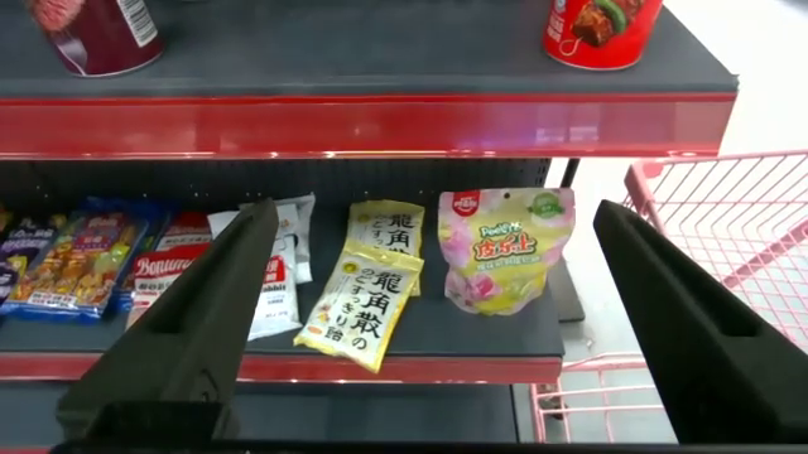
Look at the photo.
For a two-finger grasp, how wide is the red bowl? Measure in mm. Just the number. Not visible
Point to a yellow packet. (360, 296)
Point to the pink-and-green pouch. (506, 246)
